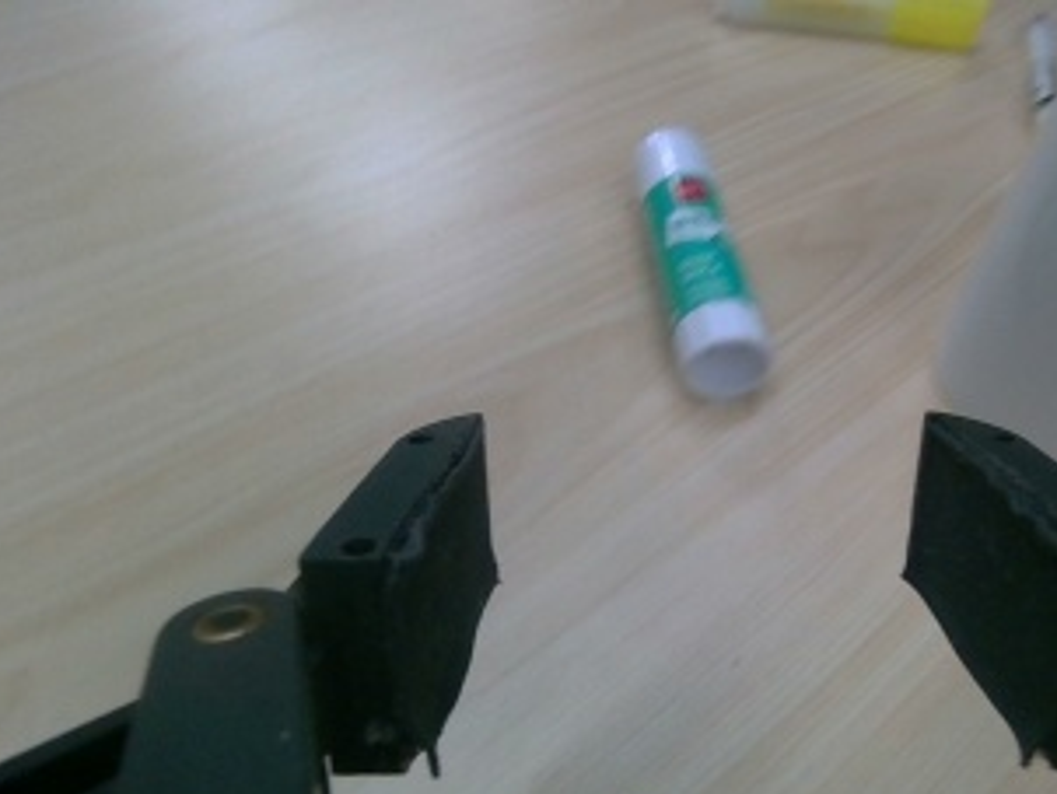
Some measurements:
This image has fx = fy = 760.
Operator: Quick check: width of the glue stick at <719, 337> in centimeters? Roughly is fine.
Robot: roughly 2 cm
